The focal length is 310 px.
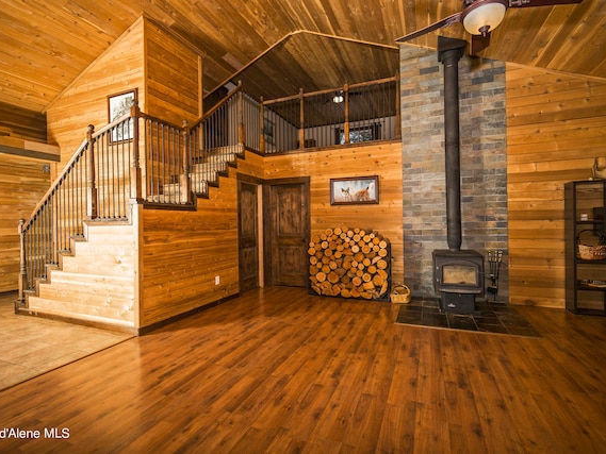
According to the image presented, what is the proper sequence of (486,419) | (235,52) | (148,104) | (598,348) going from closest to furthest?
(486,419) < (598,348) < (148,104) < (235,52)

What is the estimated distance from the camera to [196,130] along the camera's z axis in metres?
5.86

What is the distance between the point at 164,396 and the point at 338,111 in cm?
762

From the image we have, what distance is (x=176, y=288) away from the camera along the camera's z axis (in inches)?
154

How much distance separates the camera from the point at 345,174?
18.1 feet

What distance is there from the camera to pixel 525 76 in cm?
447

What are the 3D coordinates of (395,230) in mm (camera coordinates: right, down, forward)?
(1540, 53, 5201)

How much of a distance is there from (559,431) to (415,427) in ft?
2.69

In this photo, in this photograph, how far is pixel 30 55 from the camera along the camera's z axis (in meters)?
4.69

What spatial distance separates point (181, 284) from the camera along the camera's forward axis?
13.1 ft

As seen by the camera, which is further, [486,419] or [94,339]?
[94,339]

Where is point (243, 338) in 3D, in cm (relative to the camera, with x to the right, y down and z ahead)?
(-64, 120, 333)

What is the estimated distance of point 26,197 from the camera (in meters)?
6.19

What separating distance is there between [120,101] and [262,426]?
205 inches

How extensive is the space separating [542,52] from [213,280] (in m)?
5.33

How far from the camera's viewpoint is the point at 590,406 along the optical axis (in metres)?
2.06

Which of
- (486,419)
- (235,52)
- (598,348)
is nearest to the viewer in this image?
(486,419)

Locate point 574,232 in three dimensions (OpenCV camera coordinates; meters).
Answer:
(3.50, 0.07, 4.05)

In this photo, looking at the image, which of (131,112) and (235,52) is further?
(235,52)

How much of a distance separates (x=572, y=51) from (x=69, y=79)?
745 centimetres

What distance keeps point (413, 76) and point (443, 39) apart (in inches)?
29.3

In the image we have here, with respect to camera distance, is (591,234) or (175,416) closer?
(175,416)

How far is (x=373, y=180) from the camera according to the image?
5323mm
